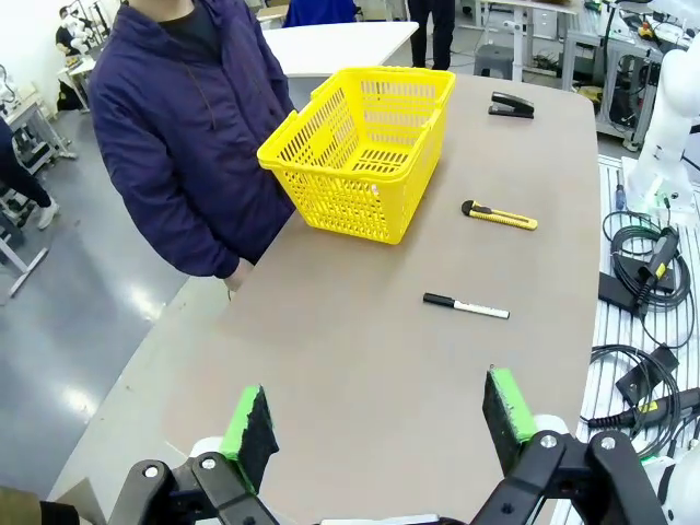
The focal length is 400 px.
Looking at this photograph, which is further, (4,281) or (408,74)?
(4,281)

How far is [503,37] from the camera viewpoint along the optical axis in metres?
3.33

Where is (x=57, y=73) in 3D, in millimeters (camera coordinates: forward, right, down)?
(3703, -3770, -2484)

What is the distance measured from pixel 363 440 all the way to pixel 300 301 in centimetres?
25.9

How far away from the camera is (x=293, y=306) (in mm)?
658

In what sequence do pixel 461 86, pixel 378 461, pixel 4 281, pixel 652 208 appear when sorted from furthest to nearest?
pixel 4 281 → pixel 461 86 → pixel 652 208 → pixel 378 461

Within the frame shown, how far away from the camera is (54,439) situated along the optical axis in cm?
148.6

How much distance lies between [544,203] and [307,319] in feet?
1.63

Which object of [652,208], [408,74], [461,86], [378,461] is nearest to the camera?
[378,461]

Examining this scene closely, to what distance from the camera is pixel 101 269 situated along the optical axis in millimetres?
2194

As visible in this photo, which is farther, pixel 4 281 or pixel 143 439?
pixel 4 281

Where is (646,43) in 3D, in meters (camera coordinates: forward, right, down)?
(1.474, 1.650, -1.226)

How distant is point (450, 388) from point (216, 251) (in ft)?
1.94

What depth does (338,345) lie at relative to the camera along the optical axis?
59.9 centimetres

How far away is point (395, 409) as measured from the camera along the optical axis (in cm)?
52.0

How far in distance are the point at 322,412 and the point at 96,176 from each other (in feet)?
11.36

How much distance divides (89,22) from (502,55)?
176.90 inches

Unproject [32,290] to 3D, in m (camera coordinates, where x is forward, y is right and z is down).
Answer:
(2.217, -2.285, 0.182)

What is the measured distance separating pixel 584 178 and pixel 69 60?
17.185 ft

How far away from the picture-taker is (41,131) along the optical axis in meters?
3.19

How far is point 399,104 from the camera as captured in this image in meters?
0.79

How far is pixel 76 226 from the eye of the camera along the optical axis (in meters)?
2.57

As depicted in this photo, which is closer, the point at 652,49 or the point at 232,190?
the point at 232,190
